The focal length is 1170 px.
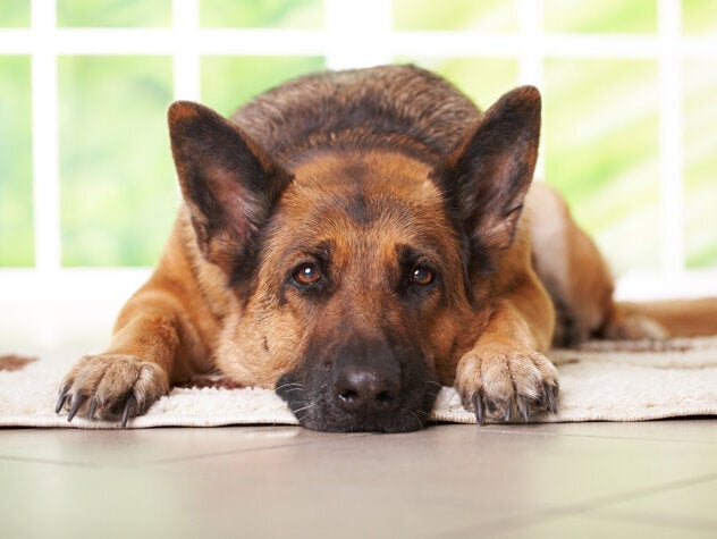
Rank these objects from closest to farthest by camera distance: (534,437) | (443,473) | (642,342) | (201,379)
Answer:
1. (443,473)
2. (534,437)
3. (201,379)
4. (642,342)

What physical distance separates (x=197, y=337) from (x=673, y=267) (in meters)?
4.74

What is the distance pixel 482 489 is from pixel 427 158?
1.79m

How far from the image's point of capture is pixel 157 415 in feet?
8.18

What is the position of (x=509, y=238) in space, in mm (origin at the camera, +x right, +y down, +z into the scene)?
(399, -81, 3070)

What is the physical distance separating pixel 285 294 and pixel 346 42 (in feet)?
14.3

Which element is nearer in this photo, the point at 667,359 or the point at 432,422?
the point at 432,422

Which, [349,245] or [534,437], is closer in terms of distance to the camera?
[534,437]

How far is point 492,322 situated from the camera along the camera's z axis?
2.97 metres

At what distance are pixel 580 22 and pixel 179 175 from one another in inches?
190

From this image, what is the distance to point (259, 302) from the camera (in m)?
2.96

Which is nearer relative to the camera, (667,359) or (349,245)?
(349,245)

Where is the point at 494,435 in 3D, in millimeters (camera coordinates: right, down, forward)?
(264, 323, 2270)

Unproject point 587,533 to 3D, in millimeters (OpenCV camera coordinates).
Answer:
(261, 302, 1331)

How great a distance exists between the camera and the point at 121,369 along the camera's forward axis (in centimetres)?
254

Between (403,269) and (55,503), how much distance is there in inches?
50.3

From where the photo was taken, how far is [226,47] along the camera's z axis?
6.82 m

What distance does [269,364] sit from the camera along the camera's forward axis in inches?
115

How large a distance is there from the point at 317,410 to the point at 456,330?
579 mm

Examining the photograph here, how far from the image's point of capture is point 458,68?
705 centimetres

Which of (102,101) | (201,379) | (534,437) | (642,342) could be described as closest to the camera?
(534,437)

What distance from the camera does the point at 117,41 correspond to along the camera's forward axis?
6.89 metres

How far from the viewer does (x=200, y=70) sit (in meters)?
6.80
